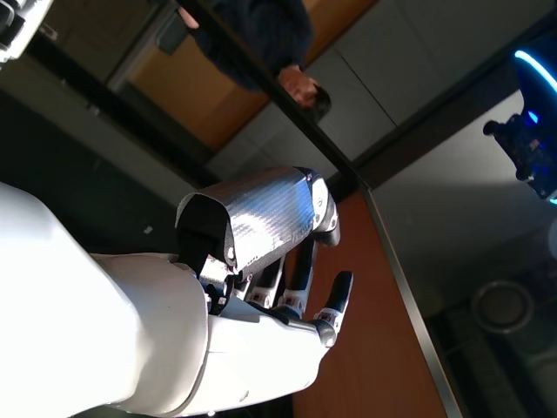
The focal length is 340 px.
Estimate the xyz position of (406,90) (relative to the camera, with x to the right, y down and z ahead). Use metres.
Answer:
(0.785, -0.752, 2.118)

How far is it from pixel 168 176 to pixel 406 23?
1702 millimetres

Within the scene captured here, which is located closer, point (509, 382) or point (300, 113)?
point (300, 113)

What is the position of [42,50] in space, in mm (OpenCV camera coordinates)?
(-465, -311, 658)

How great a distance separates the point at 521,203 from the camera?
7.394ft

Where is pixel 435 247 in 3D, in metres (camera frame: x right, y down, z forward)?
(1.144, 0.273, 2.518)

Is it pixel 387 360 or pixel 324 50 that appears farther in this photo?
pixel 324 50

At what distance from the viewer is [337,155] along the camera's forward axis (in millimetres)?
800

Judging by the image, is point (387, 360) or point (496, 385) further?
point (496, 385)

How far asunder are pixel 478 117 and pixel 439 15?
0.609 m

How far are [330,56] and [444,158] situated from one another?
91.9 cm

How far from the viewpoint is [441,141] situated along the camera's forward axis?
79.10 inches

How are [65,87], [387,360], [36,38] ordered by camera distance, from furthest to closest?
[65,87]
[36,38]
[387,360]

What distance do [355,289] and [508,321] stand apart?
2.194m

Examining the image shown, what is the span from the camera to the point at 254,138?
94.71 inches

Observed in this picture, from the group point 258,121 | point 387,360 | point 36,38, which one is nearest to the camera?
point 387,360

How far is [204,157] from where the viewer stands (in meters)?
2.570

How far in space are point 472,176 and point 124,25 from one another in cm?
213.2

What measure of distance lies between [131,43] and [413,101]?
166.3 centimetres

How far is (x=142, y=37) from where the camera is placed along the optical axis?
167.0 centimetres

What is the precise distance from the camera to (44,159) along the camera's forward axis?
2.258m

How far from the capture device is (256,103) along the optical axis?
2372 millimetres

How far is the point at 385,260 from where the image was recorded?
0.632 metres
